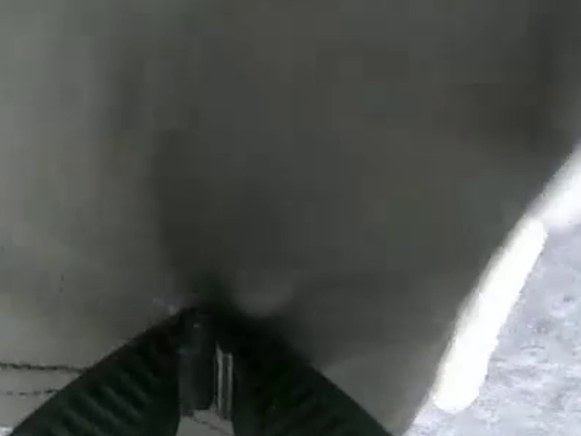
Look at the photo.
- pixel (478, 225) further than 6 cm from cam
Format: JSON
- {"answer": true}
- Along the viewing direction, how far away is pixel (236, 228) in cm? Format: JSON
- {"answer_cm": 12.7}
- Camera distance of pixel (506, 67) in cm? Format: JSON
- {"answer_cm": 10.9}
- What's the camera's distance to pixel (510, 426) in cm? Format: JSON
- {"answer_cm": 17.7}
